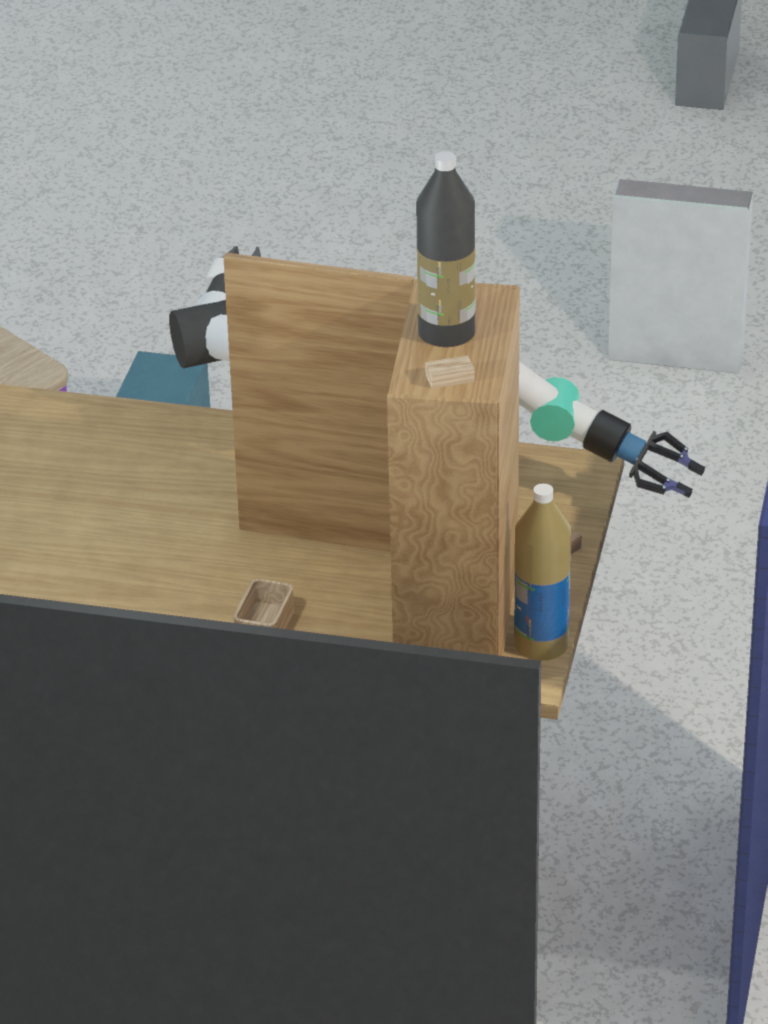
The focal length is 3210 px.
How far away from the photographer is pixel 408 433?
15.821 feet

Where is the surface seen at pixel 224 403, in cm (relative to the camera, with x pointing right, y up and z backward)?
(-35.1, 23.9, -706.5)

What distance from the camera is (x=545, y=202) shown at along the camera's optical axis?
7.701m

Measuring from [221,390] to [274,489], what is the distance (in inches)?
69.52

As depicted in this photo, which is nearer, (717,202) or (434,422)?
(434,422)

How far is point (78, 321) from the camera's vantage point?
24.060 ft

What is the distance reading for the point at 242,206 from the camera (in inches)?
303.69

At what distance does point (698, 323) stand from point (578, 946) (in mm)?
1824

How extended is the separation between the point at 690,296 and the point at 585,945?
1826mm

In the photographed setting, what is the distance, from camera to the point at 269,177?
25.647 ft

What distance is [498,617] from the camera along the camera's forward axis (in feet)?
16.475

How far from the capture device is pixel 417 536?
194.46 inches

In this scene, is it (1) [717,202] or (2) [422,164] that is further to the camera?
(2) [422,164]

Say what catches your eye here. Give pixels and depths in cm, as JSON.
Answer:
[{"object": "block", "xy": [449, 372], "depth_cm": 479.4}]

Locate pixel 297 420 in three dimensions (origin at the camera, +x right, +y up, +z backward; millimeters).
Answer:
(-142, 150, -5263)

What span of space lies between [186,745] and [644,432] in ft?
7.369

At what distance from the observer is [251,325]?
5170mm

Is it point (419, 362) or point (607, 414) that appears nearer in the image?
point (419, 362)
